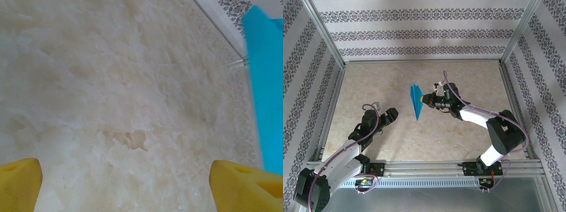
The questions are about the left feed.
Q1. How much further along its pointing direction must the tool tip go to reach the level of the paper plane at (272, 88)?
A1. About 84 millimeters

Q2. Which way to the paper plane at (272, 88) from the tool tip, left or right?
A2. Right

